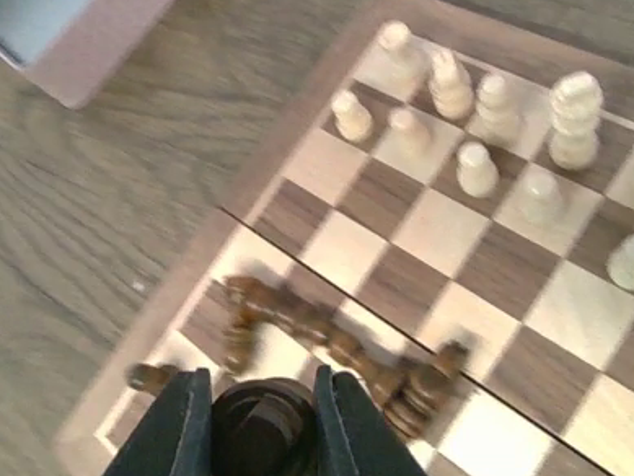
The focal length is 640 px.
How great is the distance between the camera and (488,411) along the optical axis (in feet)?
0.818

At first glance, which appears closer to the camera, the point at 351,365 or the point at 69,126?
the point at 351,365

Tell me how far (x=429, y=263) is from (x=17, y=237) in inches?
10.20

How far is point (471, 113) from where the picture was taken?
11.24 inches

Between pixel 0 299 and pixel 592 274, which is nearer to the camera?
pixel 592 274

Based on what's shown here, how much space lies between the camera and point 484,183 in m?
0.266

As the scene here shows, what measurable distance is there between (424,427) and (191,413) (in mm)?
188

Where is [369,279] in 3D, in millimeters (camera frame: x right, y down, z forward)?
(22, 17, 278)

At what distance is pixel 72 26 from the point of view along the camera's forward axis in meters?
0.356

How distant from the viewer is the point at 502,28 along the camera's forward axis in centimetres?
29.3

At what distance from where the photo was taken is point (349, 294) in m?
0.279

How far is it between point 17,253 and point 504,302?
28.5 cm

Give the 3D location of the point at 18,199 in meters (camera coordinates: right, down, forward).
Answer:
(-0.192, -0.024, 0.393)

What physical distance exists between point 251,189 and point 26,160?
0.185m

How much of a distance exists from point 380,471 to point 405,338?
202 mm

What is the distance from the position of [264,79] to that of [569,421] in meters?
0.228

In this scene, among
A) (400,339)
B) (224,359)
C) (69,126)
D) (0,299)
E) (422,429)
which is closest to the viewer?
(422,429)

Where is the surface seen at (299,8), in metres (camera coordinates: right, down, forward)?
(-0.010, -0.135, 0.365)

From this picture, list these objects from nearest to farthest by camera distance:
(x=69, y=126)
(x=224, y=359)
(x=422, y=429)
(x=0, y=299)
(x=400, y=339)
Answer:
(x=422, y=429), (x=400, y=339), (x=224, y=359), (x=0, y=299), (x=69, y=126)

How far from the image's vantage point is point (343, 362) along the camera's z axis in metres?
0.262

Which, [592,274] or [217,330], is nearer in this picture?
[592,274]

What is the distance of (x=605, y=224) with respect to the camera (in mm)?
255

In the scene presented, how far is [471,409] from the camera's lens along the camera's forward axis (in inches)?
9.88
